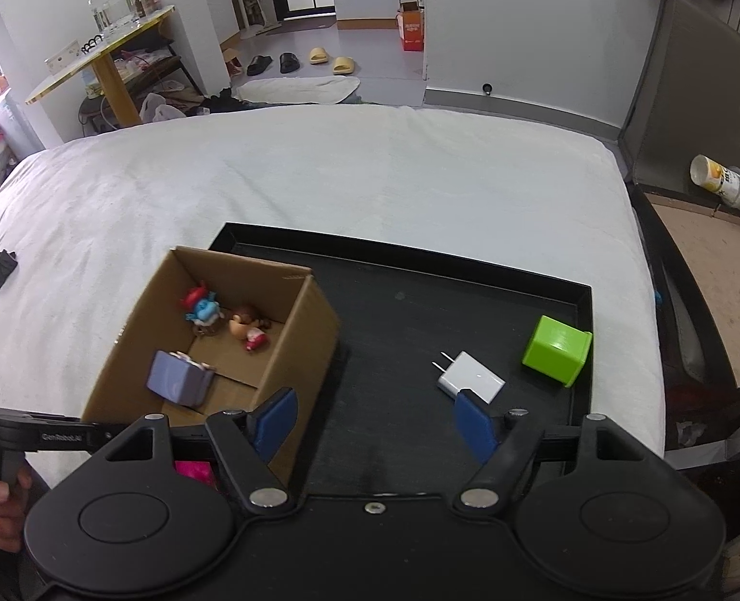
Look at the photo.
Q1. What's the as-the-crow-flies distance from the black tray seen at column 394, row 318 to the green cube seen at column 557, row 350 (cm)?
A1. Close to 15.9 cm.

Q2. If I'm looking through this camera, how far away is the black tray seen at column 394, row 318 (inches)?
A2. It's about 13.9 in away.

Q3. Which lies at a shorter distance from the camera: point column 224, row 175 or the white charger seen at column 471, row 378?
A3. The white charger seen at column 471, row 378 is nearer.

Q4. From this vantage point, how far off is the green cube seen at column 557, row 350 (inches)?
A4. It's about 10.6 in away.

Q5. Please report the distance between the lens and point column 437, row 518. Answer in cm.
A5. Depth: 5.1 cm.

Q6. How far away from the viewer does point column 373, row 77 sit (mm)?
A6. I'd say 1609 mm.

